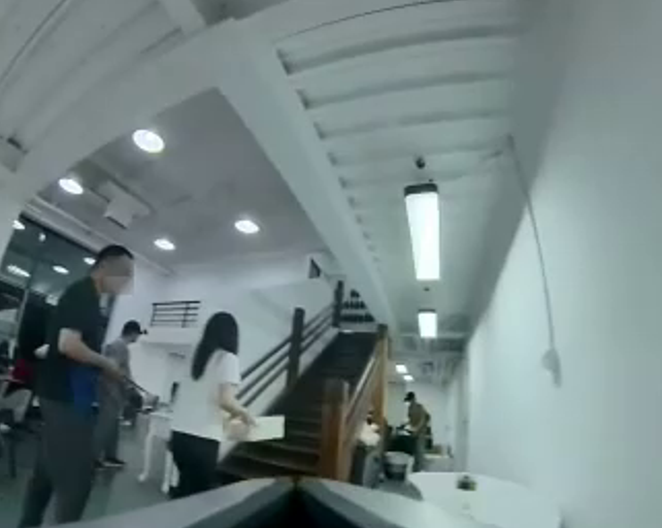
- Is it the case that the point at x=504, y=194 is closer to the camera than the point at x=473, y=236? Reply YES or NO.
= YES
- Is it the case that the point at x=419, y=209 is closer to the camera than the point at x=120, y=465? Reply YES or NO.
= YES
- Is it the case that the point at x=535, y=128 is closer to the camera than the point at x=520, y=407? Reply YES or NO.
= YES
